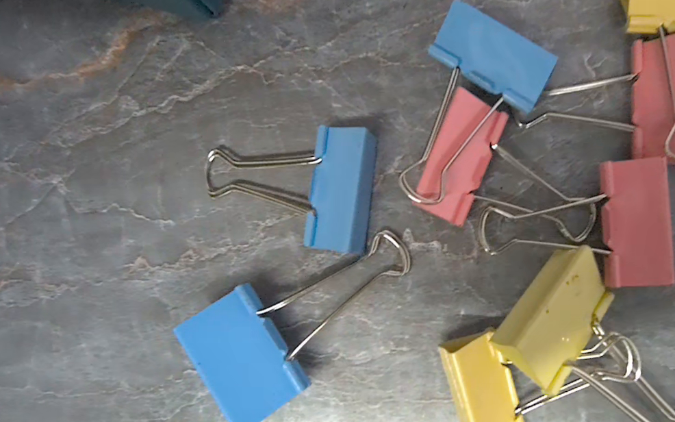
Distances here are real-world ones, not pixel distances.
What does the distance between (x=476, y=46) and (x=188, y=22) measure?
0.139m

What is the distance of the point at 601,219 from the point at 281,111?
15.6 centimetres

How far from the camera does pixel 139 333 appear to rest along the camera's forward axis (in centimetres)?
24.6

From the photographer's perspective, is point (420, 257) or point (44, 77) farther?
point (44, 77)

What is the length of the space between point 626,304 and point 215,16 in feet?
0.751

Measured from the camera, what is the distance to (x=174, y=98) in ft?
0.821

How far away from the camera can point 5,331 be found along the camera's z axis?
0.265 m

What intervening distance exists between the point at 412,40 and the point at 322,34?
0.043 m

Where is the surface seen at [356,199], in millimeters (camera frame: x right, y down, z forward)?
(10, -5, 205)

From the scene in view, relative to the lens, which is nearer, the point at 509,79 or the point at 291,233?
the point at 509,79

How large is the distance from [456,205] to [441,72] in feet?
0.199

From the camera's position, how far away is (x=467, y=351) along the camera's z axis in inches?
7.19

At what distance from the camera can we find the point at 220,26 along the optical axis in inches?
9.71

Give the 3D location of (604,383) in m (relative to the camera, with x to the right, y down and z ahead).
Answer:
(0.119, 0.073, 0.182)

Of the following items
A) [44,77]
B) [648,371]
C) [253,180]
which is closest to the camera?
[648,371]

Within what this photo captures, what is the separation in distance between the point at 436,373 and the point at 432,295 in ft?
0.110

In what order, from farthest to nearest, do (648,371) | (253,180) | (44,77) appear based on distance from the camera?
(44,77)
(253,180)
(648,371)

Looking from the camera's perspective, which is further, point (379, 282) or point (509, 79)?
point (379, 282)

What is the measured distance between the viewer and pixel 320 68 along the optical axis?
23.1 centimetres

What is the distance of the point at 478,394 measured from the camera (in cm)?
18.1

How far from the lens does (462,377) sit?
180mm

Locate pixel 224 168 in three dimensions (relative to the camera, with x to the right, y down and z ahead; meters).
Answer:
(-0.048, -0.018, 0.241)

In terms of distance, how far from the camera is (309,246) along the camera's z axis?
21.6 centimetres
